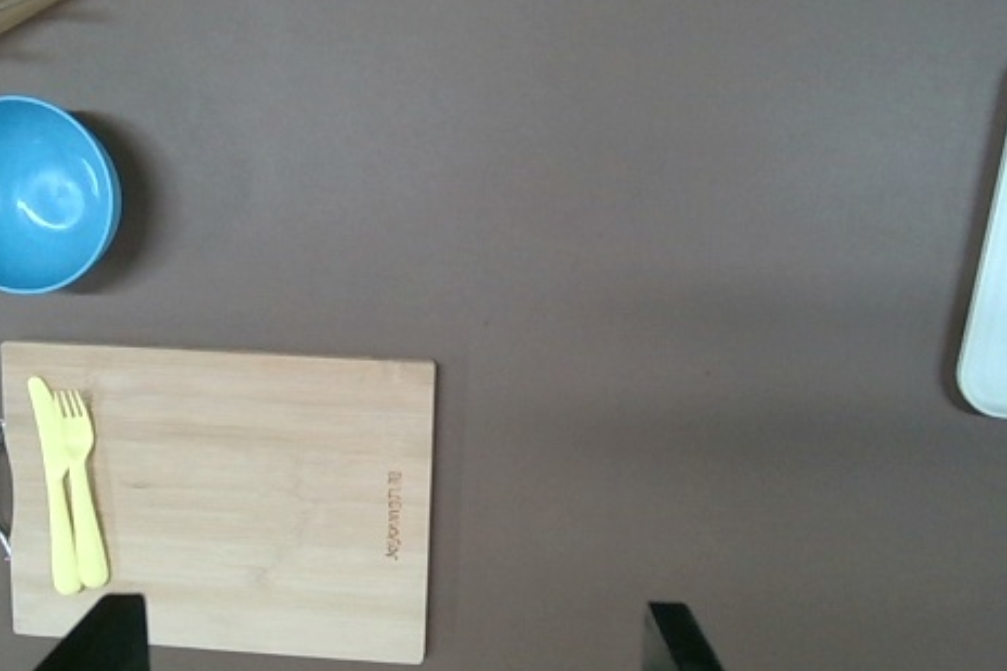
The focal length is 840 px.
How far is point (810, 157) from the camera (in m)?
0.597
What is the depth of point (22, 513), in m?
0.656
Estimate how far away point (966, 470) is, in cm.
62.4
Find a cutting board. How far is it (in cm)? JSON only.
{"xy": [261, 494], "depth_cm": 64.2}
